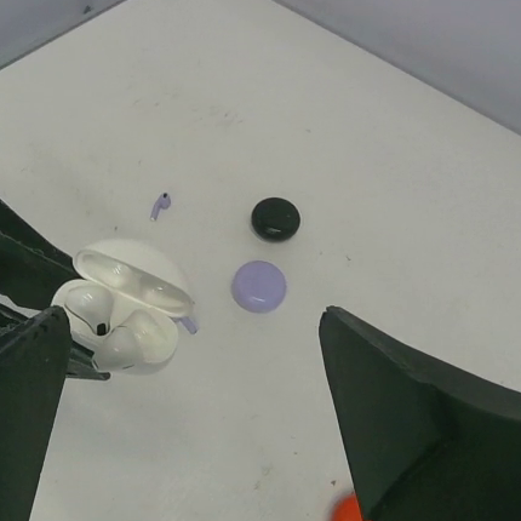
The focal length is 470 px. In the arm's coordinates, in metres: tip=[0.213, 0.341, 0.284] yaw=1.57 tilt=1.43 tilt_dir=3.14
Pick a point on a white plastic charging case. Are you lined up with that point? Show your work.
White plastic charging case: pixel (143, 281)
Going straight down, the gripper lands at: (195, 457)
Error right in the image: about -0.019 m
Error up in the image: about 0.020 m
Image right, in the arm's axes = (cos(yaw), sin(yaw)) = (cos(1.57), sin(1.57)) = (0.001, 1.000)
Image up, in the arm's axes = (-sin(yaw), cos(yaw)) = (-1.000, 0.001)
Move = error right * image right + error up * image up = -0.019 * (0.001, 1.000) + 0.020 * (-1.000, 0.001) = (-0.020, -0.019) m
Target = tip + move = (0.213, 0.341) + (-0.020, -0.019) = (0.193, 0.322) m
Length of the move = sqrt((-0.020)^2 + (-0.019)^2) = 0.028 m
Lined up (within 0.02 m)? 0.028 >= 0.02, so no
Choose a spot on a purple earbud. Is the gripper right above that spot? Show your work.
Purple earbud: pixel (162, 204)
Going straight down, the gripper lands at: (195, 457)
Error right in the image: about -0.035 m
Error up in the image: about 0.245 m
Image right, in the arm's axes = (cos(yaw), sin(yaw)) = (cos(1.57), sin(1.57)) = (0.001, 1.000)
Image up, in the arm's axes = (-sin(yaw), cos(yaw)) = (-1.000, 0.001)
Move = error right * image right + error up * image up = -0.035 * (0.001, 1.000) + 0.245 * (-1.000, 0.001) = (-0.245, -0.035) m
Target = tip + move = (0.213, 0.341) + (-0.245, -0.035) = (-0.032, 0.306) m
Length of the move = sqrt((-0.245)^2 + (-0.035)^2) = 0.247 m
Lined up (within 0.02 m)? 0.247 >= 0.02, so no
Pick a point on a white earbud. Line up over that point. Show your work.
White earbud: pixel (90, 303)
Going straight down, the gripper lands at: (195, 457)
Error right in the image: about -0.037 m
Error up in the image: about 0.010 m
Image right, in the arm's axes = (cos(yaw), sin(yaw)) = (cos(1.57), sin(1.57)) = (0.001, 1.000)
Image up, in the arm's axes = (-sin(yaw), cos(yaw)) = (-1.000, 0.001)
Move = error right * image right + error up * image up = -0.037 * (0.001, 1.000) + 0.010 * (-1.000, 0.001) = (-0.010, -0.037) m
Target = tip + move = (0.213, 0.341) + (-0.010, -0.037) = (0.203, 0.304) m
Length of the move = sqrt((-0.010)^2 + (-0.037)^2) = 0.038 m
Lined up already (within 0.02 m)? 0.038 >= 0.02, so no
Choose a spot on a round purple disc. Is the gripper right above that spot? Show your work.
Round purple disc: pixel (259, 287)
Going straight down, the gripper lands at: (195, 457)
Error right in the image: about 0.058 m
Error up in the image: about 0.142 m
Image right, in the arm's axes = (cos(yaw), sin(yaw)) = (cos(1.57), sin(1.57)) = (0.001, 1.000)
Image up, in the arm's axes = (-sin(yaw), cos(yaw)) = (-1.000, 0.001)
Move = error right * image right + error up * image up = 0.058 * (0.001, 1.000) + 0.142 * (-1.000, 0.001) = (-0.142, 0.058) m
Target = tip + move = (0.213, 0.341) + (-0.142, 0.058) = (0.071, 0.399) m
Length of the move = sqrt((-0.142)^2 + 0.058^2) = 0.153 m
Lined up (within 0.02 m)? 0.153 >= 0.02, so no
